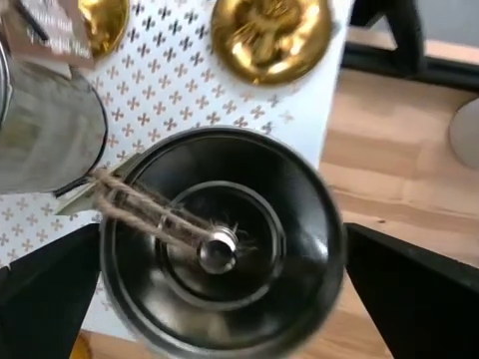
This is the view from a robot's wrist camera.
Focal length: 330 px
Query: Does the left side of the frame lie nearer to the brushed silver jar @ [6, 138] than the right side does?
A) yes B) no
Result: A)
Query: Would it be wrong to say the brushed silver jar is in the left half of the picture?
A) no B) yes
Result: A)
